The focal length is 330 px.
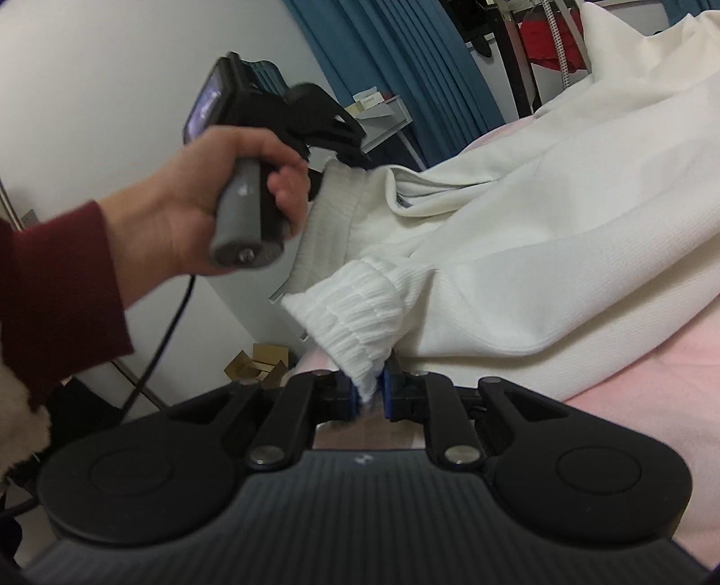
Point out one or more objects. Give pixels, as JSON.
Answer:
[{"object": "bed", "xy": [653, 374]}, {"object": "white garment", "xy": [518, 252]}]

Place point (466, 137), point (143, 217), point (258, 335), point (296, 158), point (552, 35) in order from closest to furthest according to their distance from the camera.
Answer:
point (143, 217), point (296, 158), point (552, 35), point (258, 335), point (466, 137)

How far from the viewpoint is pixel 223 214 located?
21.7 centimetres

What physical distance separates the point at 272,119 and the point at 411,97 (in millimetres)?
1666

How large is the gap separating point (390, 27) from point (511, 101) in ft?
2.520

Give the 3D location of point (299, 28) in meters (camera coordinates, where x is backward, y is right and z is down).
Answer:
(-1.641, -0.424, -1.594)

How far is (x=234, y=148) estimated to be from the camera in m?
0.225

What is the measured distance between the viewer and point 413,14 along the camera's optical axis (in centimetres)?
130.8

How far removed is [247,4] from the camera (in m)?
1.394

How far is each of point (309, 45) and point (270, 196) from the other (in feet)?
6.799

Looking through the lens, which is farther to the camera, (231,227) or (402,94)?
(402,94)

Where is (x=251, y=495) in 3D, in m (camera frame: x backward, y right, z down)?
(-0.045, -0.019, 0.036)

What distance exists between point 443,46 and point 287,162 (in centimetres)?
162.9

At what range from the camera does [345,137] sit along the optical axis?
0.317 m

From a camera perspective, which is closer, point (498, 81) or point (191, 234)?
point (191, 234)

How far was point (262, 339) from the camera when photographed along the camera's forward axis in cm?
135.8

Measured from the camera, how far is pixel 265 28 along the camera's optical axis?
1.499m

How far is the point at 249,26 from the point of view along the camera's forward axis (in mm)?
1426
